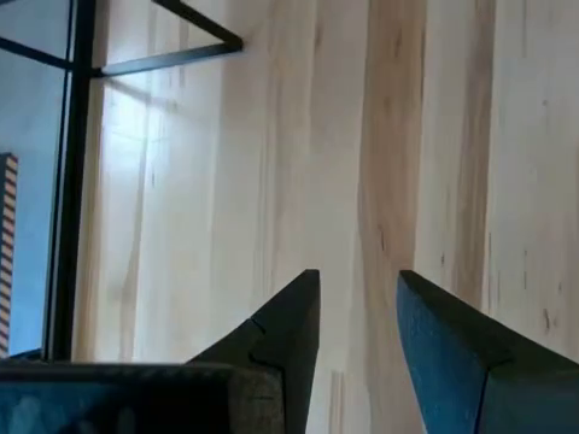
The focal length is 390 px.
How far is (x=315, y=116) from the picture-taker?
30.5cm

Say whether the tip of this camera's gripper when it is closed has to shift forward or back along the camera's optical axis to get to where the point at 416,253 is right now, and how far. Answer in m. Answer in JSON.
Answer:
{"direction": "forward", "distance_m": 0.151}

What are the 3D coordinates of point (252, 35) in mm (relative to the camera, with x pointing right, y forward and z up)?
(-31, 340, 156)

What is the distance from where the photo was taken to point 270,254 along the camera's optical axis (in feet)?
1.05

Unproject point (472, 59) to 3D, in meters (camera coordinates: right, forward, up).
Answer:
(0.120, 0.247, 0.104)

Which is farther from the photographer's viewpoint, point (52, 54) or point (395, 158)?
point (52, 54)

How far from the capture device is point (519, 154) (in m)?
0.23

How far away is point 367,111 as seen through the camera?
28.3 centimetres

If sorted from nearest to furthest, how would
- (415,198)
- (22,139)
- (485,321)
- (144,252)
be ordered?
(485,321), (415,198), (144,252), (22,139)

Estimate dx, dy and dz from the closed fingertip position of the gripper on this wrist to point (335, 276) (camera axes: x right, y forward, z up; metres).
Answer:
(0.014, 0.181, -0.024)

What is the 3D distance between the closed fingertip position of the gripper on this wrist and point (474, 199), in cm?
16.9

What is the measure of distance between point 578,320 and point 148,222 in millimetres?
357

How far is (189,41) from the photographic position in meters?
0.38

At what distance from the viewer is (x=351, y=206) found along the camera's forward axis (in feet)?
0.94

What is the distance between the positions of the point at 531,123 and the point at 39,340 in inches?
20.96

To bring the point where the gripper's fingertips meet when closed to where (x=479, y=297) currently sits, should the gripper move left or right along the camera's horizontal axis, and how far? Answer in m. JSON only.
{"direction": "right", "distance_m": 0.100}

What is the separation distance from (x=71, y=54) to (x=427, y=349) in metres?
0.48

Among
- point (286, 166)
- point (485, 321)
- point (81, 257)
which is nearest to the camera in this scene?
point (485, 321)

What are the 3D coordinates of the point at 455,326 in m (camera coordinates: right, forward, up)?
(0.031, 0.070, -0.020)

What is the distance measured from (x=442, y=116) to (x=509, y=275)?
11.3 cm

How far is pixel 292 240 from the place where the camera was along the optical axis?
1.016ft

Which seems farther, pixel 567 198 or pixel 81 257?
pixel 81 257

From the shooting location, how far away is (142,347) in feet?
1.27

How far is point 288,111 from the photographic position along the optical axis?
0.32m

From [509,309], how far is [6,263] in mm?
2527

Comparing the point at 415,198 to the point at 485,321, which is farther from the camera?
the point at 415,198

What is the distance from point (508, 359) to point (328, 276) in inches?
9.29
